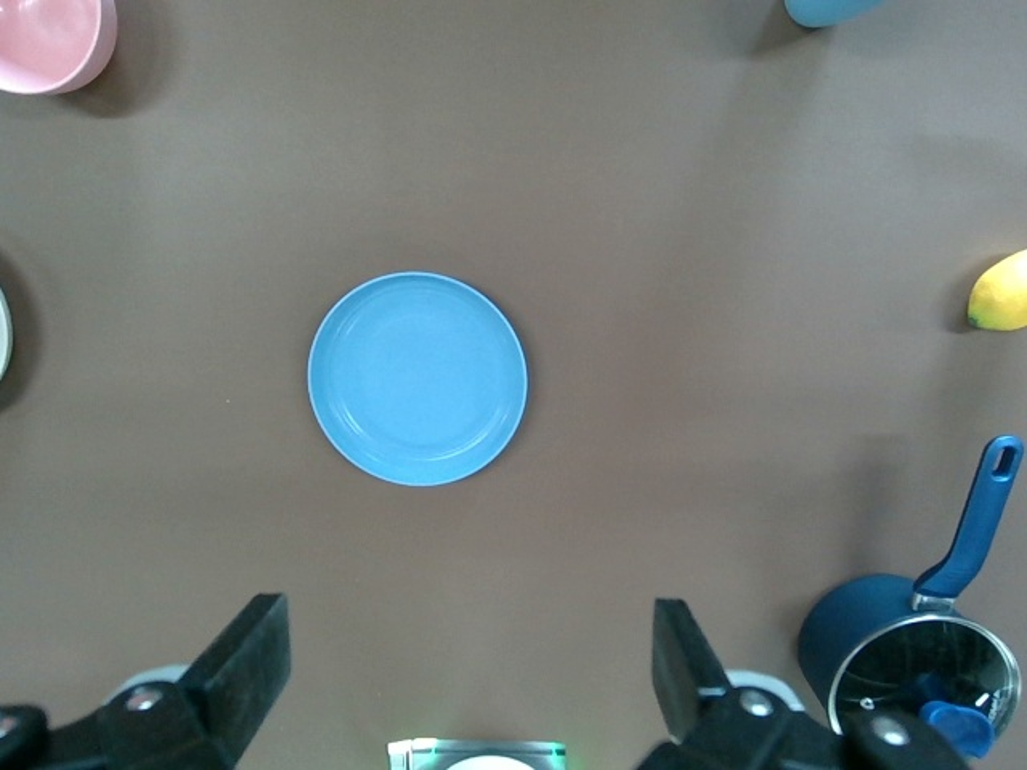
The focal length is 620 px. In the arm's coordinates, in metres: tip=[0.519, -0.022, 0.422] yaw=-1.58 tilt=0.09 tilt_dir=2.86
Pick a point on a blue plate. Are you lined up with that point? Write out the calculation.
Blue plate: at (419, 369)
Where the gripper would land: (511, 360)
Offset right in the picture ≈ -0.087 m
Offset up in the picture ≈ -0.009 m
Picture right, in the arm's axes = (cos(yaw), sin(yaw)) = (cos(-1.58), sin(-1.58)) = (-0.009, -1.000)
Picture up, in the arm's axes = (-sin(yaw), cos(yaw)) = (1.000, -0.009)
Move = offset right · picture right + offset up · picture up = -0.087 · (-0.009, -1.000) + (-0.009) · (1.000, -0.009) = (-0.008, 0.087) m
Goal = tip + move = (0.519, -0.022) + (-0.008, 0.087) = (0.511, 0.065) m
Length of the move = √((-0.008)² + 0.087²) = 0.087 m
Lined up (within 0.02 m)? 0.087 ≥ 0.02, so no
